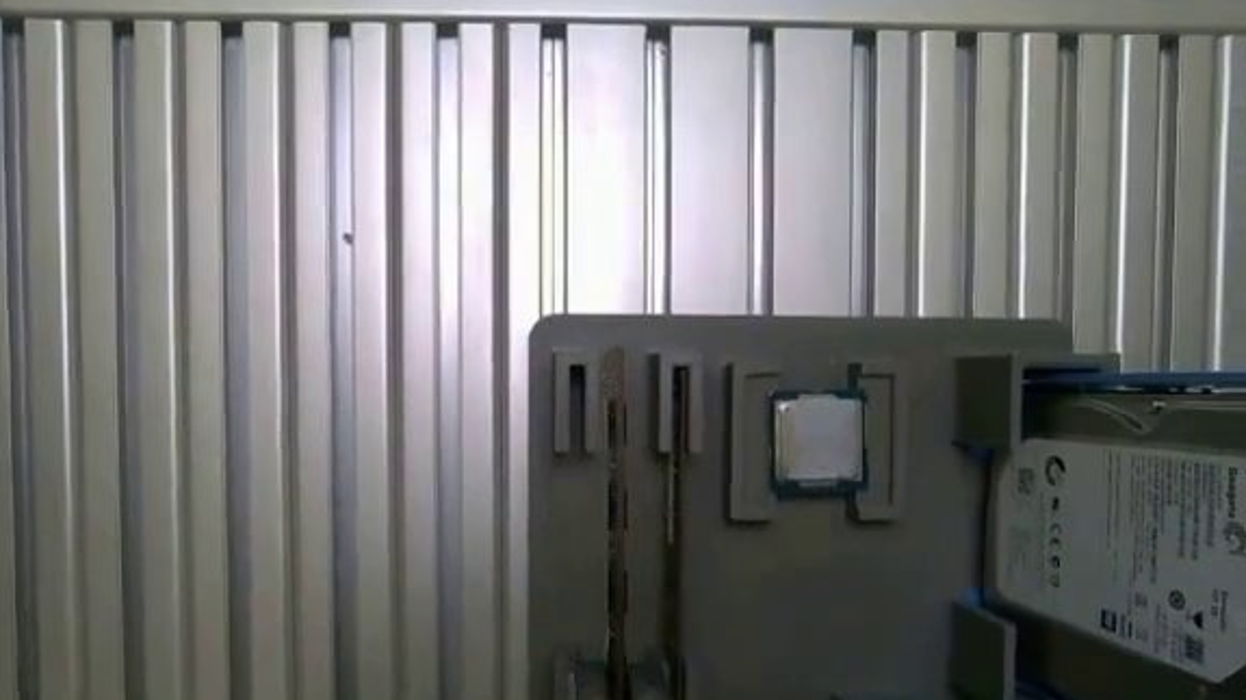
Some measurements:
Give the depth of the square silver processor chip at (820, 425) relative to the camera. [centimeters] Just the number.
30.5
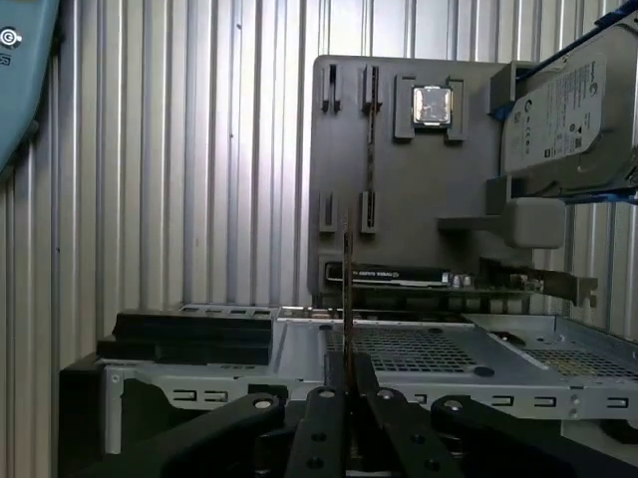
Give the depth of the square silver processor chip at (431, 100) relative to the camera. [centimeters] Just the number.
33.8
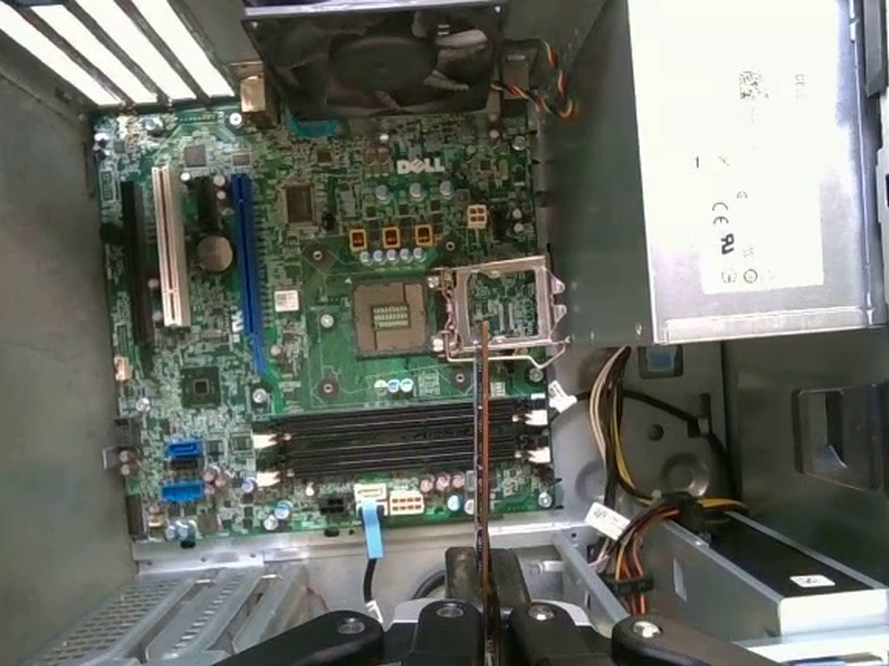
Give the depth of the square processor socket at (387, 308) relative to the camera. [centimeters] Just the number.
34.5
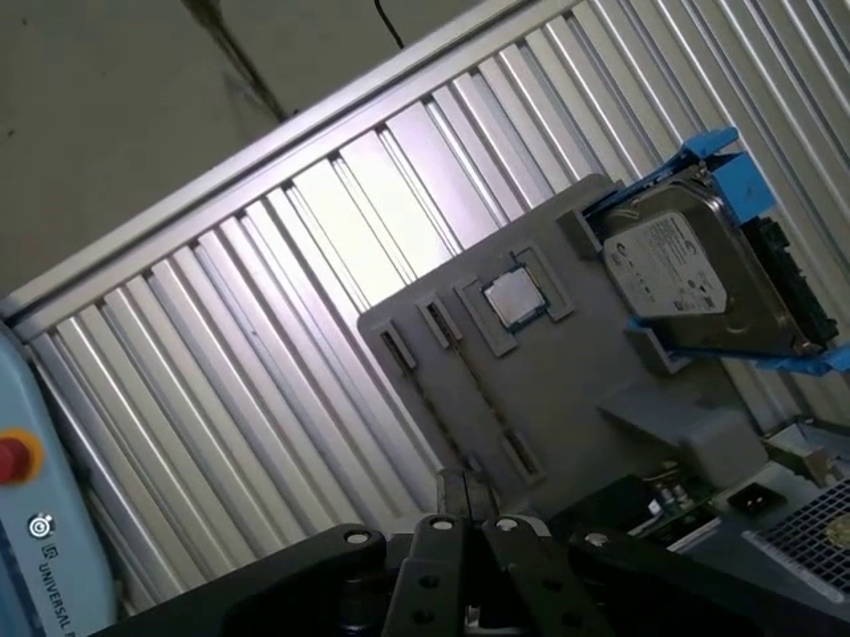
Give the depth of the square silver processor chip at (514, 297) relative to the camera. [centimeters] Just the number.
35.8
